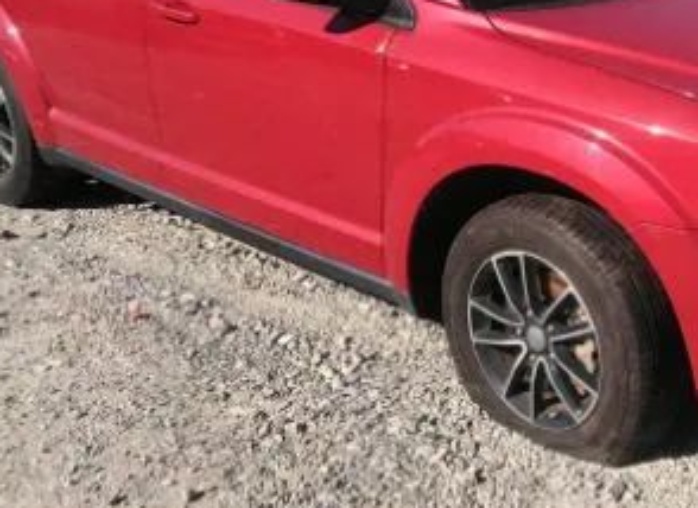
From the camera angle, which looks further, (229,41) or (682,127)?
(229,41)

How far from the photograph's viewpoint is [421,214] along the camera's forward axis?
3.54 meters

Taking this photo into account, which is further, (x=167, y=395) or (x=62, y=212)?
(x=62, y=212)

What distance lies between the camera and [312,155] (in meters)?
3.84

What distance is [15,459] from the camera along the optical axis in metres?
3.58

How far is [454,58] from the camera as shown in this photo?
333cm

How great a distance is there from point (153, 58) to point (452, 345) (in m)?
1.55

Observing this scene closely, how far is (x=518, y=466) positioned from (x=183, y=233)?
2.31 m

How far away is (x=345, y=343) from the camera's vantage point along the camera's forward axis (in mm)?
4171

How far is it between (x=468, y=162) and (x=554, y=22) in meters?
0.46

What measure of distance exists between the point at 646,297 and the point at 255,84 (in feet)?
5.04

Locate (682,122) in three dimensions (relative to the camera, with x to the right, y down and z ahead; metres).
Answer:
(0.80, -0.31, 2.86)

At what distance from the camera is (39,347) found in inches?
168

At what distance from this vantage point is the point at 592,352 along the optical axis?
10.7ft

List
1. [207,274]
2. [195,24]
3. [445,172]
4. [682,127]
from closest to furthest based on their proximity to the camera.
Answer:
[682,127] < [445,172] < [195,24] < [207,274]

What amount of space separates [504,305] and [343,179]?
2.23 feet

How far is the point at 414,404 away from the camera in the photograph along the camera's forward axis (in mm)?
3759

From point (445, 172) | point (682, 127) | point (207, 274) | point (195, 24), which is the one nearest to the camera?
point (682, 127)

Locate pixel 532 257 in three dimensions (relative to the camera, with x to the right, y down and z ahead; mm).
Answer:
(494, 10, 3262)

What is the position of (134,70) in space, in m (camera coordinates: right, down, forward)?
(-0.77, -0.67, 4.47)

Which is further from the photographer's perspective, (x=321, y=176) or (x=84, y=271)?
(x=84, y=271)

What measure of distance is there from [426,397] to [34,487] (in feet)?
3.78

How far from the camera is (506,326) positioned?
3.44 metres
